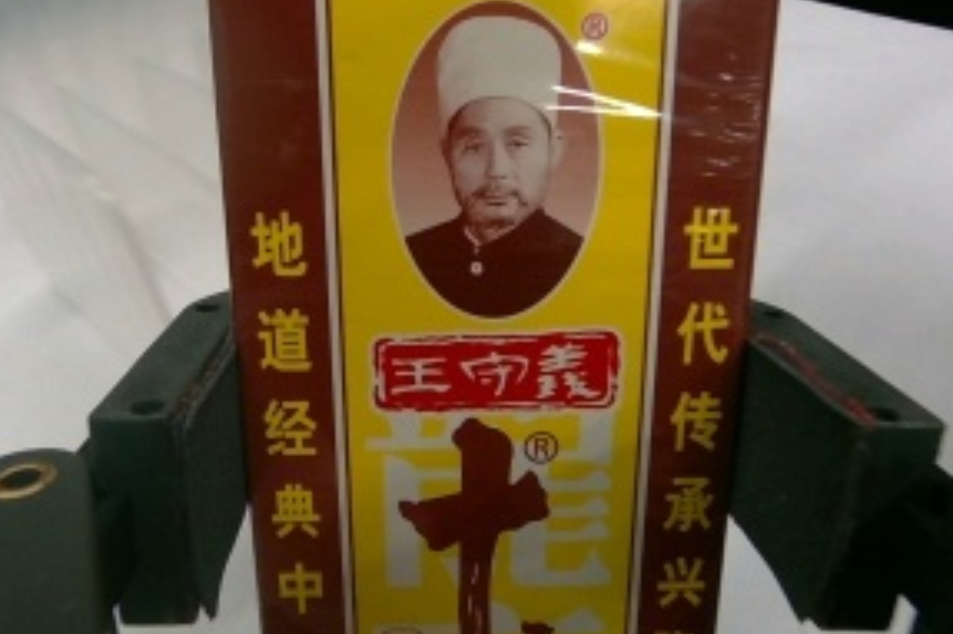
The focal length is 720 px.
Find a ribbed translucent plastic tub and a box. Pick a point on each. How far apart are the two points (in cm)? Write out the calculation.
Ribbed translucent plastic tub: at (58, 58), depth ≈ 23.1 cm
Box: at (493, 58), depth ≈ 6.8 cm
Offset across the image ≈ 13.3 cm
Depth offset = 23.1 - 6.8 = 16.3 cm
Distance = sqrt(offset across the image^2 + depth offset^2) = sqrt(13.3^2 + 16.3^2) = 21.0 cm
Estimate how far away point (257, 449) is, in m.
0.080
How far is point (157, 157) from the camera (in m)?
0.206
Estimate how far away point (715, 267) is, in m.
0.074
